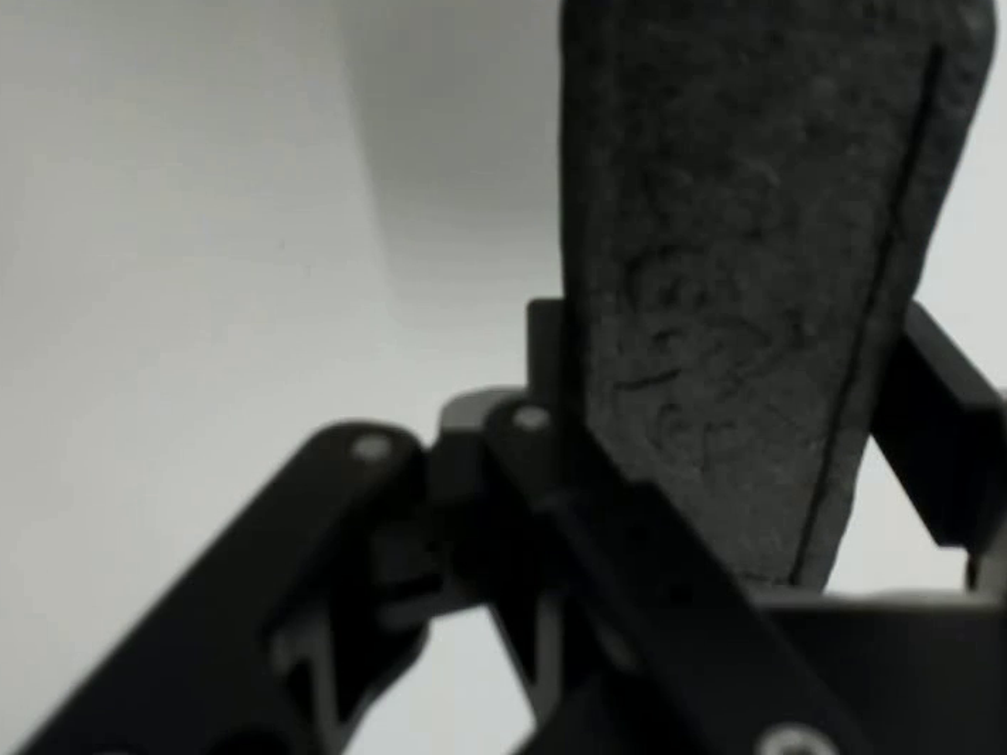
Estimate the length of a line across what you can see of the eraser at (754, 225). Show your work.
True span ≈ 4.8 cm
Opposite edges: (561, 203), (928, 245)
Span in pixels = √((928 - 561)² + (245 - 203)²) = 369 px
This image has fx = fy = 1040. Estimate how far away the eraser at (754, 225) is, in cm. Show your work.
Distance = focal length · true span / span in pixels = 1040 · 4.8 / 369 = 13.5 cm
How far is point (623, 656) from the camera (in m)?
0.082
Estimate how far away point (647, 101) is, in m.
0.130
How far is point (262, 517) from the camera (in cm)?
10.5
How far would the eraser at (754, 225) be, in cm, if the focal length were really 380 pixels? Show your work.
Distance = focal length · true span / span in pixels = 380 · 4.8 / 369 = 4.9 cm
